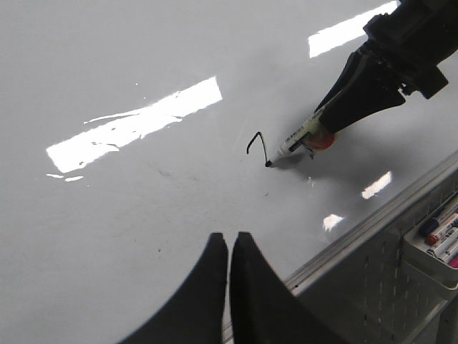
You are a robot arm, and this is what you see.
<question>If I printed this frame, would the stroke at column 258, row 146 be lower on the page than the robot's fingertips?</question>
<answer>no</answer>
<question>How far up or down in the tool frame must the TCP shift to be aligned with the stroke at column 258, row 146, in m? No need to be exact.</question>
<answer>0.05 m down</answer>
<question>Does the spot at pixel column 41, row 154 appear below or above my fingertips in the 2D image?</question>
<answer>above</answer>
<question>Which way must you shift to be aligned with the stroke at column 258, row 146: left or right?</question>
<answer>right</answer>
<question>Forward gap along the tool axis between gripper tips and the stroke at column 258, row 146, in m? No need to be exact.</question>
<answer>0.26 m</answer>
